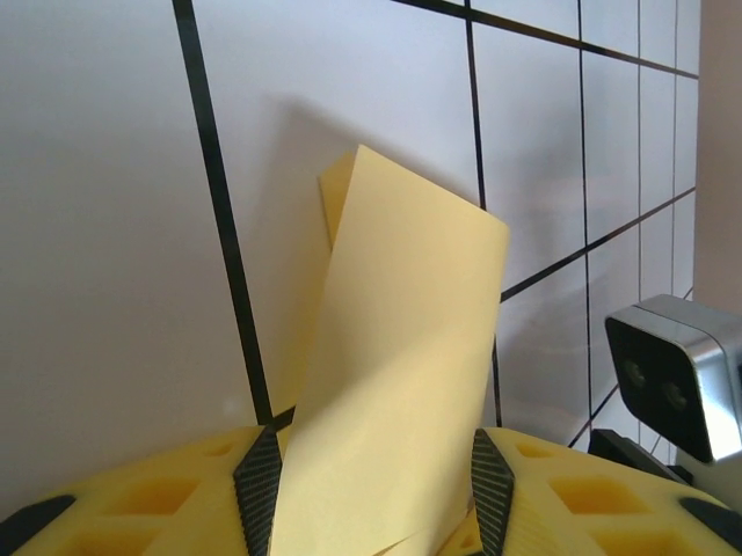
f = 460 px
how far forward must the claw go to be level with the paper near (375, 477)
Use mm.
About 20 mm
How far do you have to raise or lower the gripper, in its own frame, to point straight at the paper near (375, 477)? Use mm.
Down: 32 mm
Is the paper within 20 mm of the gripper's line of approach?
No
